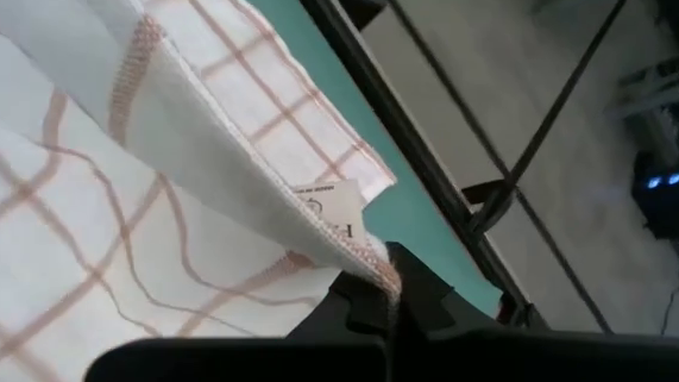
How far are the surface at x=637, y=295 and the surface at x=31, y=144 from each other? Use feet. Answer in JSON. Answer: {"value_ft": 11.5}
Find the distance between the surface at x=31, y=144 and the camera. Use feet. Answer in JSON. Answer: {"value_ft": 0.8}
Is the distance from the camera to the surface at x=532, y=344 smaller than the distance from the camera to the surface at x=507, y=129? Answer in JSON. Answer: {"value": true}
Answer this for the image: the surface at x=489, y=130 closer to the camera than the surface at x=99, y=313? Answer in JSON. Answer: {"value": false}
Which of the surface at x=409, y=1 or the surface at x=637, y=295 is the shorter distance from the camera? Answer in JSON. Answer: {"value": "surface at x=409, y=1"}
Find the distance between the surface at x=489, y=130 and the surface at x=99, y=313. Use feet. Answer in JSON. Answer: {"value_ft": 7.2}
